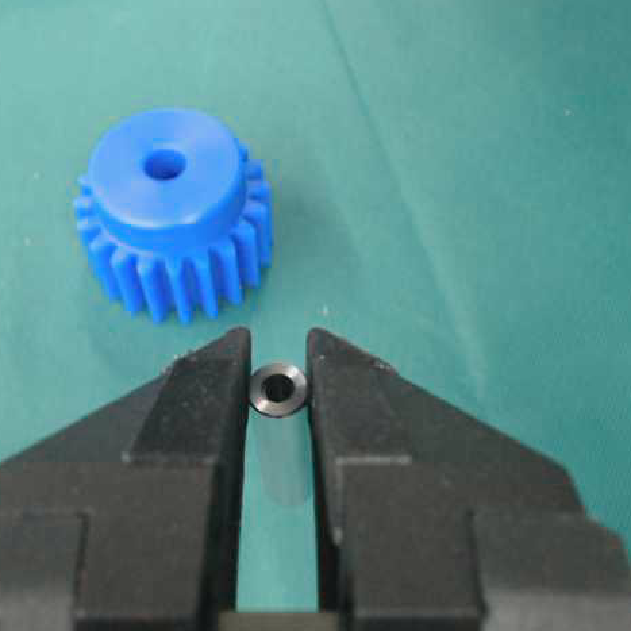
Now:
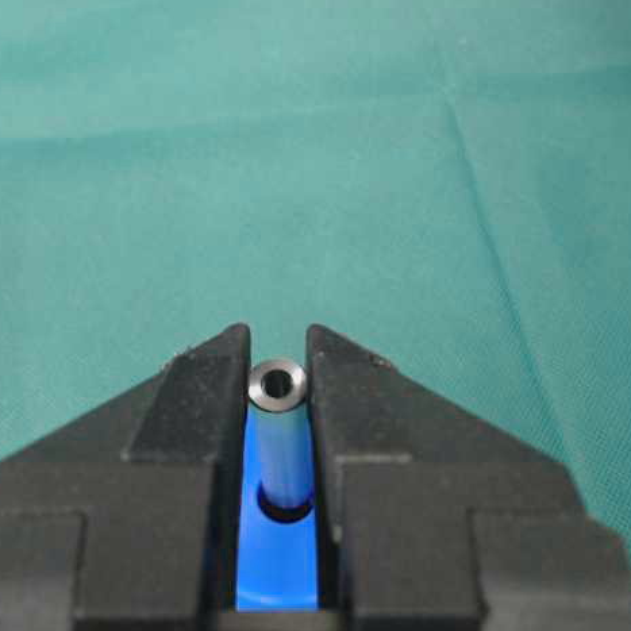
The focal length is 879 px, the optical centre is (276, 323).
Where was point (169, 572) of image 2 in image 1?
on the gripper
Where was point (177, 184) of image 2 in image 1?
[87, 15]
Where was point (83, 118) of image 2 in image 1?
out of view
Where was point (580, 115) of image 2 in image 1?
out of view
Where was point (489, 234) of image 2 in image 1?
[336, 30]
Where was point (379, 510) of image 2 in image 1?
on the gripper
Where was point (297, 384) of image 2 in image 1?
moved
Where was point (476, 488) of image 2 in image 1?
on the gripper
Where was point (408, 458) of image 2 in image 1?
on the gripper
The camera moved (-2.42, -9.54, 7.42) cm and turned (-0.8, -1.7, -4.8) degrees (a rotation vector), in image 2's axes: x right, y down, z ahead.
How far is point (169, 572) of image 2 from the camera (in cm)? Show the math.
In image 1: it moves with the camera, so can't triangulate
Depth ≈ 8.1 cm
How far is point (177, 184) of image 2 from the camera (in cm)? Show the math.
In image 1: (87, 15)
Lens distortion: small
Without the rotation = (87, 15) rotated by (0.8, 1.7, 4.8) degrees = (140, -11)
Shift in y = -11 − 184 = -195 px
Pixels from centre = -11 − 323 = -334 px
Depth = (focal length × move down − pixels from centre × move ahead) / shift = (879 × (-9.54) − (-334) × 7.42) / (-195) = (-8385.66 − (-2478.28)) / (-195) = -5907.38 / (-195) = 30.3 cm
